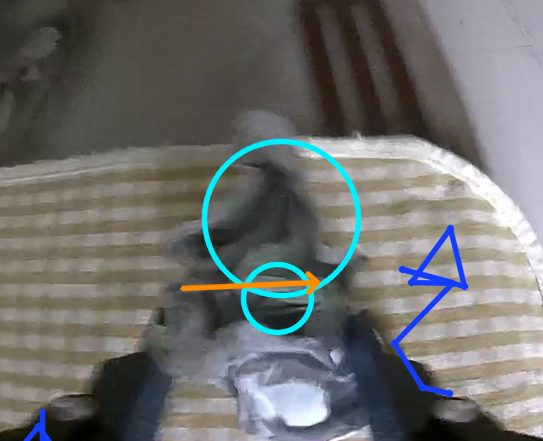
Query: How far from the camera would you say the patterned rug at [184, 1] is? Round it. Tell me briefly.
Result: Roughly 0.22 meters from the viewpoint.
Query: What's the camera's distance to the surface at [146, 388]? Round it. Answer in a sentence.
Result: Its depth is about 0.09 meters.
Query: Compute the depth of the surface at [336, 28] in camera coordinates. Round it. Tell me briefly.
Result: Depth: 0.20 meters.
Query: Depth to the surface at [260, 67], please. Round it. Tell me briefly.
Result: About 0.20 meters.
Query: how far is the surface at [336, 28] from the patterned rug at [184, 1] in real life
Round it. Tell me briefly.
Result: Estimated: 0.08 meters.
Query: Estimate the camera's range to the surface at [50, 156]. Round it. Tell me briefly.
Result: Estimated at 0.19 meters.
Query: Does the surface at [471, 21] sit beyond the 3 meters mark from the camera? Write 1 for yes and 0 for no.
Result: 0
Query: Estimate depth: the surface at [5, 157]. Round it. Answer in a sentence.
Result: The camera is 0.19 meters from the surface at [5, 157].
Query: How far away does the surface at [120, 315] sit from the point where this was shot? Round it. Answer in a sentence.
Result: The depth is 0.16 meters.
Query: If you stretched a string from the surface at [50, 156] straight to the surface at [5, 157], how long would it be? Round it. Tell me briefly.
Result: Looks like 0.03 meters.
